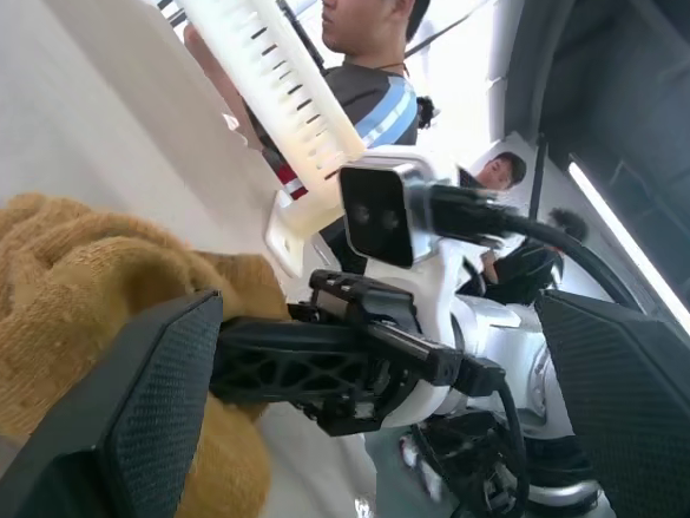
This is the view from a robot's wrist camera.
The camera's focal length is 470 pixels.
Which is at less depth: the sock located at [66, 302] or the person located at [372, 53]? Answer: the sock
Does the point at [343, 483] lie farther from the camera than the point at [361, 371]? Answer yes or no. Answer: yes
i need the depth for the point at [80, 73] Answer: about 25 cm
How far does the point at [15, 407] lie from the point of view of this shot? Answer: about 9 cm
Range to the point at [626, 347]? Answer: about 7 cm
